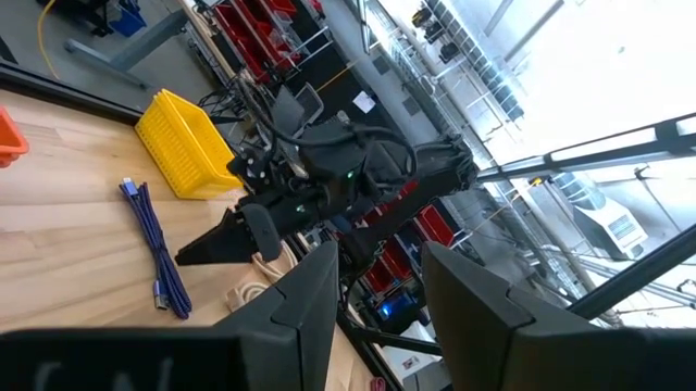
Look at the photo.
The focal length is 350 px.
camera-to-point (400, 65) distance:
4.47 m
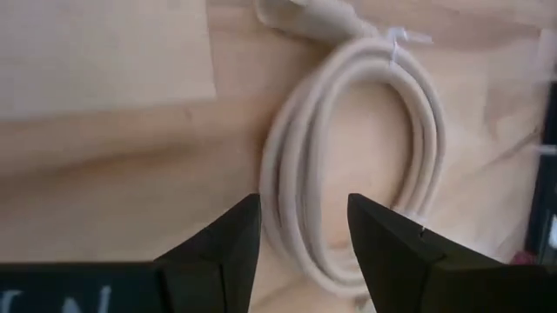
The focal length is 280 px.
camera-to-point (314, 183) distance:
0.12 m
